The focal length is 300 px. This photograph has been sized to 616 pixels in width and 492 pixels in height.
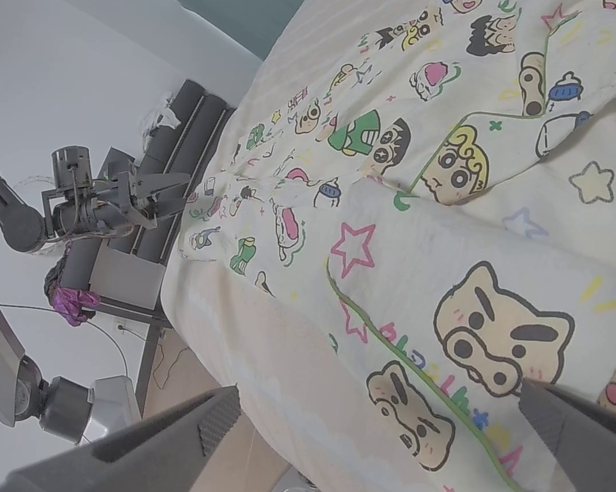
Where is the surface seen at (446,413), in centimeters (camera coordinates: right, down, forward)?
(5.1, 6.6, 9.9)

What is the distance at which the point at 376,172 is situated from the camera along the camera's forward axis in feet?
0.647

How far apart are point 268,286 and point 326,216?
79 mm

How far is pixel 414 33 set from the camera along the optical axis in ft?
0.716

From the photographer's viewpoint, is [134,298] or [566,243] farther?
[134,298]

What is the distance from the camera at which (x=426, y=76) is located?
0.195 metres

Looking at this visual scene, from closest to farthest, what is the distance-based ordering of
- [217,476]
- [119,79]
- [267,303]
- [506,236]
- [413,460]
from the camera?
[506,236] < [413,460] < [267,303] < [217,476] < [119,79]

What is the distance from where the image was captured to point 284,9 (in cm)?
169.1

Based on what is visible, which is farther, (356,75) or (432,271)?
(356,75)

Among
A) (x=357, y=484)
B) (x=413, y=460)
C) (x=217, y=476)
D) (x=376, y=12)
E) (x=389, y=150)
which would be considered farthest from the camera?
(x=217, y=476)

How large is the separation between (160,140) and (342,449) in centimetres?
206.7

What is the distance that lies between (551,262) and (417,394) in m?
0.074

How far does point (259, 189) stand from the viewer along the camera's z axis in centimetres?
31.4

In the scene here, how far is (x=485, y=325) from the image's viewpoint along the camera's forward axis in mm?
88

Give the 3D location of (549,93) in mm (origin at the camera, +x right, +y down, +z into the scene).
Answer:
(122, -82, 112)

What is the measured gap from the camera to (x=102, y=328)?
1.971 meters

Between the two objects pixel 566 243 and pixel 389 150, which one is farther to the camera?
pixel 389 150

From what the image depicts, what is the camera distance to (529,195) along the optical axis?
0.379ft

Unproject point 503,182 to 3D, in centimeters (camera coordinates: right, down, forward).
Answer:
(9.8, -3.3, 12.8)

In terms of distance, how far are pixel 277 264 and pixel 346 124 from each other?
0.447 feet

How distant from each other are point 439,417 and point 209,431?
0.085 metres

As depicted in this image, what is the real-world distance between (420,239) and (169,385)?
2.118 meters

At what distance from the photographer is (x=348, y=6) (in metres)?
0.435
